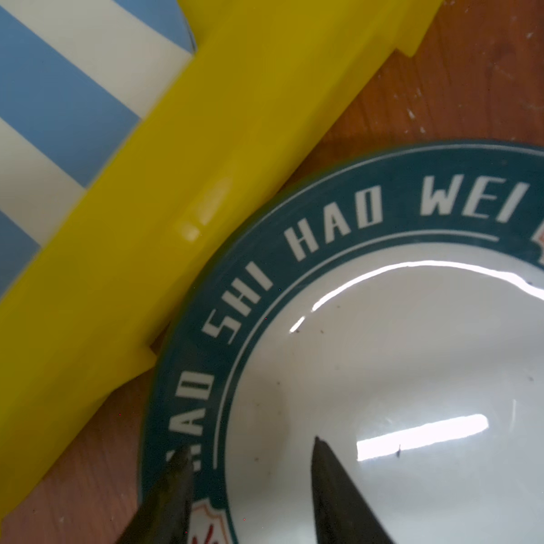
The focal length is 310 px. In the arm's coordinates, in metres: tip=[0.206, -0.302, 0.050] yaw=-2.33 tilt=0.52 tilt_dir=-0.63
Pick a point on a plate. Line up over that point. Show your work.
Plate: pixel (447, 314)
Spot straight below the gripper: (257, 422)
Offset right in the picture ≈ 0.070 m
Offset up in the picture ≈ 0.041 m
Picture right, in the arm's axes = (cos(yaw), sin(yaw)) = (cos(-2.33), sin(-2.33)) = (-0.688, -0.725)
Picture up, in the arm's axes = (-sin(yaw), cos(yaw)) = (0.725, -0.688)
Move = offset right * picture right + offset up * picture up = 0.070 * (-0.688, -0.725) + 0.041 * (0.725, -0.688) = (-0.018, -0.079) m
Goal = tip + move = (0.206, -0.302) + (-0.018, -0.079) = (0.188, -0.381) m
Length of the move = sqrt((-0.018)^2 + (-0.079)^2) = 0.081 m
Already lined up (within 0.02 m)? 0.081 >= 0.02, so no
